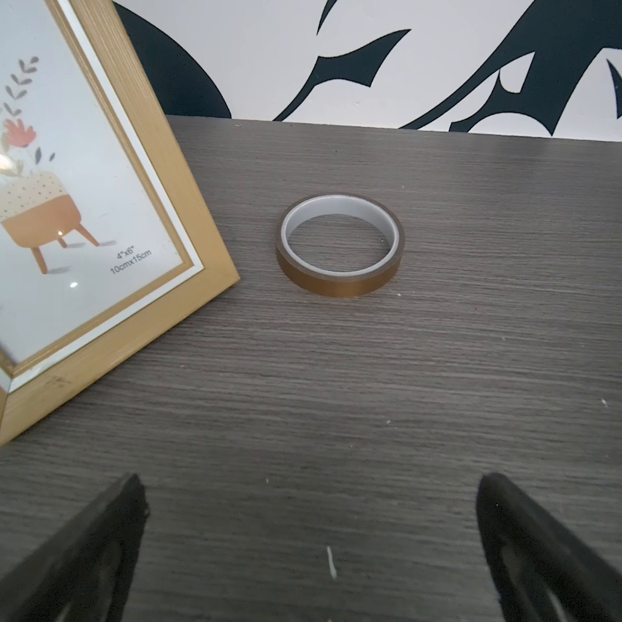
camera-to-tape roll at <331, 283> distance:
22 cm.
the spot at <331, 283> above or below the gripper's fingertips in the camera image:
Above.
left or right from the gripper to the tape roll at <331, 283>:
Right.
